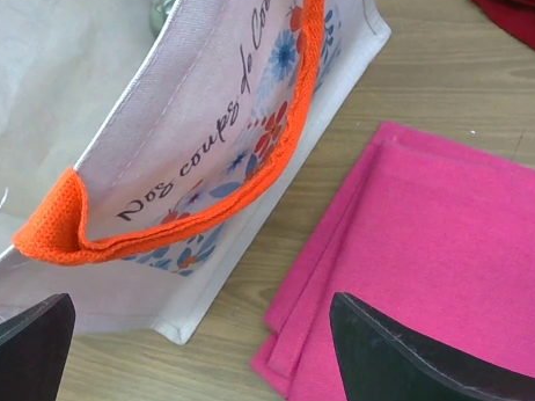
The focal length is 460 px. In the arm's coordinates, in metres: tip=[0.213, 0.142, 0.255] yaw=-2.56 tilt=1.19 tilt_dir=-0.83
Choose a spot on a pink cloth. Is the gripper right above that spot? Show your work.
Pink cloth: pixel (460, 241)
Where the gripper would land: (307, 344)
Offset right in the picture ≈ 0.112 m
Offset up in the picture ≈ 0.068 m
Picture right, in the arm's axes = (cos(yaw), sin(yaw)) = (cos(-2.56), sin(-2.56)) = (-0.836, -0.549)
Picture up, in the arm's axes = (-sin(yaw), cos(yaw)) = (0.549, -0.836)
Move = offset right · picture right + offset up · picture up = 0.112 · (-0.836, -0.549) + 0.068 · (0.549, -0.836) = (-0.056, -0.118) m
Target = tip + move = (0.213, 0.142) + (-0.056, -0.118) = (0.157, 0.024) m
Length of the move = √((-0.056)² + (-0.118)²) = 0.131 m
Lined up (within 0.02 m)? 0.131 ≥ 0.02, so no
